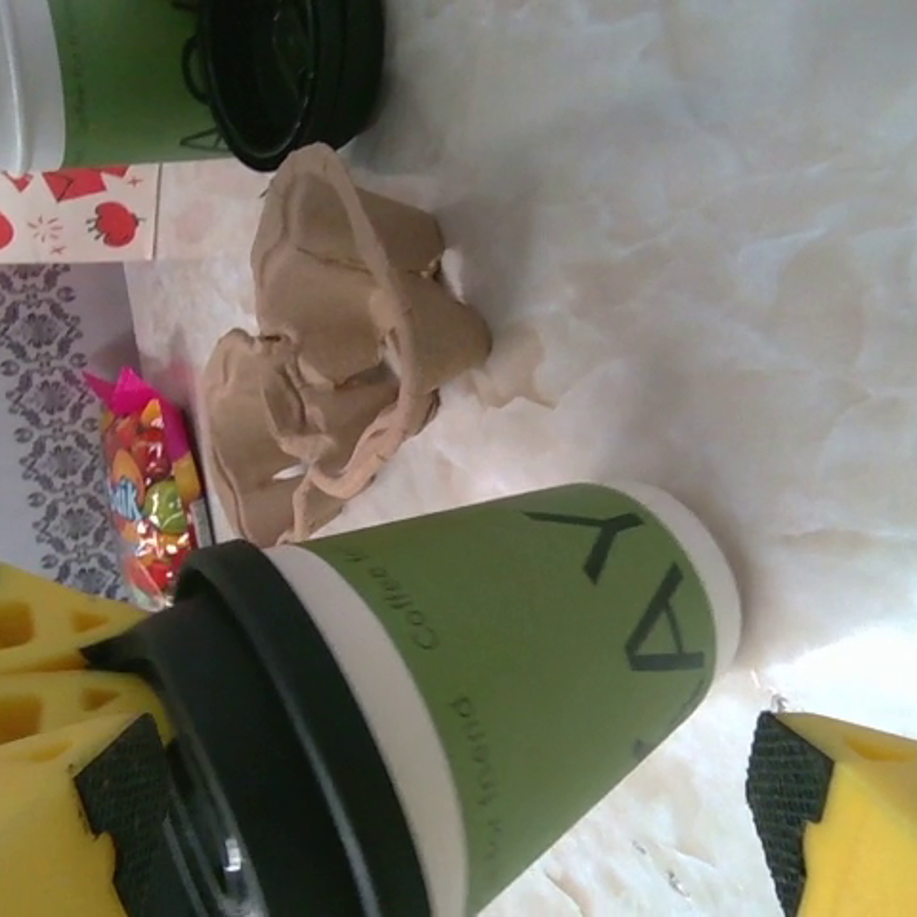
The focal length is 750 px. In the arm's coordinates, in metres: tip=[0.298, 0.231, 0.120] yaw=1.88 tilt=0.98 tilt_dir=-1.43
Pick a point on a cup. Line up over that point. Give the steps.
Cup: at (512, 669)
Spot straight below the gripper: (902, 547)
Gap right in the picture ≈ -0.023 m
Gap up in the picture ≈ -0.010 m
Picture right, in the arm's axes = (cos(yaw), sin(yaw)) = (cos(1.88), sin(1.88)) = (-0.304, 0.953)
Picture up, in the arm's axes = (-sin(yaw), cos(yaw)) = (-0.953, -0.304)
Move = gap right · picture right + gap up · picture up = -0.023 · (-0.304, 0.953) + (-0.010) · (-0.953, -0.304) = (0.017, -0.019) m
Target = tip + move = (0.298, 0.231) + (0.017, -0.019) = (0.315, 0.212) m
Length of the move = √(0.017² + (-0.019)²) = 0.025 m
Already lined up (within 0.02 m)? 0.025 ≥ 0.02, so no
